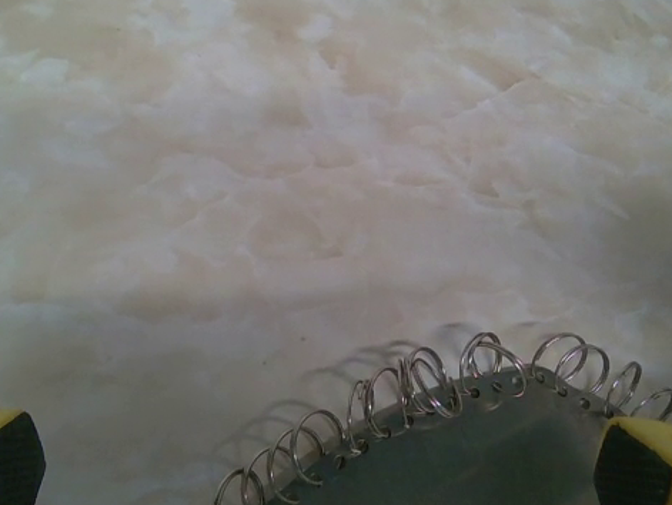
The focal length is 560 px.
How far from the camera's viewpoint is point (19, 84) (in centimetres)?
22.6

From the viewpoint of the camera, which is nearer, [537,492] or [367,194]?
[537,492]

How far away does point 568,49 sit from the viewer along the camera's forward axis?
33.9 cm

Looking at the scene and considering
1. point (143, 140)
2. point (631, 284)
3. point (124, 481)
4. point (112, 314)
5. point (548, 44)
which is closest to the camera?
point (124, 481)

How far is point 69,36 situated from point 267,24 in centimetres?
9.5

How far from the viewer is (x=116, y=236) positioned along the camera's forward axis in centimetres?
20.4

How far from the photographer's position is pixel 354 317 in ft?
0.697

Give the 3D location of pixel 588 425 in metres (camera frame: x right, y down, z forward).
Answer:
(0.094, 0.065, 0.214)

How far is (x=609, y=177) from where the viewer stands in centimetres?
28.9

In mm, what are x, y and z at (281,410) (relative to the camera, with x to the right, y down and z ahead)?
(-18, 53, 188)

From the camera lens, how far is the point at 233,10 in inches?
11.09

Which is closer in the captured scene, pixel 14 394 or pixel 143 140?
pixel 14 394

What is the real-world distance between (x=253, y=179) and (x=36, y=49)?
0.114m

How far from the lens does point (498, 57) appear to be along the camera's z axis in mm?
317

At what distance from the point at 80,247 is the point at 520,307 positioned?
0.568ft

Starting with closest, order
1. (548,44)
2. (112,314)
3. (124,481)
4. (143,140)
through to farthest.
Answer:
(124,481) → (112,314) → (143,140) → (548,44)

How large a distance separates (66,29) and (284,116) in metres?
0.108

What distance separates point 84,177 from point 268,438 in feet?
0.396

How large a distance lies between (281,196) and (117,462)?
0.116 m

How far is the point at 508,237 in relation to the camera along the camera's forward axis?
252 mm

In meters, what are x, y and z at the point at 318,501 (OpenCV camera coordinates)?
(-0.005, 0.078, 0.176)

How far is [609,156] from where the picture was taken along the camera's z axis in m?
0.298

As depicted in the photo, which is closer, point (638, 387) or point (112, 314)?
point (112, 314)
